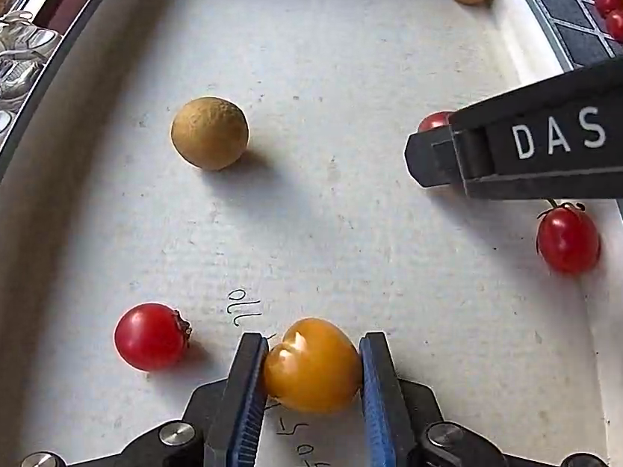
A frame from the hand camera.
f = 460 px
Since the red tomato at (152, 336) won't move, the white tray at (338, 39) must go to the left in the image to meet it.
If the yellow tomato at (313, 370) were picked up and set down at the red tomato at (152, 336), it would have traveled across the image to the left.
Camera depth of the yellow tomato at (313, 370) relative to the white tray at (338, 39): closer.
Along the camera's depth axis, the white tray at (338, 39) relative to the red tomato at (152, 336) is farther.
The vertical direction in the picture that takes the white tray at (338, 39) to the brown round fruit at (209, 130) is down.
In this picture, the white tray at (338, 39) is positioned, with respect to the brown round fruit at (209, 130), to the right.
